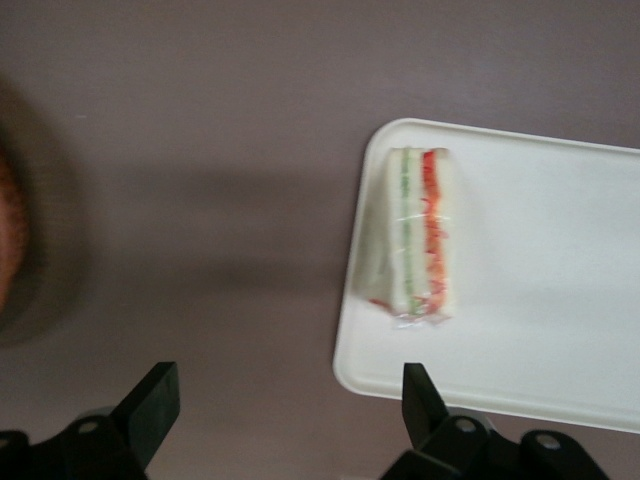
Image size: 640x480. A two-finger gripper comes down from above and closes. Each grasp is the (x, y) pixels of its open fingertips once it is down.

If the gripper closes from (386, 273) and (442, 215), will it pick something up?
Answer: No

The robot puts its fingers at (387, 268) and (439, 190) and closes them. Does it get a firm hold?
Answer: No

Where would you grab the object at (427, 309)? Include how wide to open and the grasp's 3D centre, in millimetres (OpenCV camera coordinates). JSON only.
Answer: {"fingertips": [[373, 243], [454, 248]], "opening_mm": 63, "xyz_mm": [72, 0, 305]}

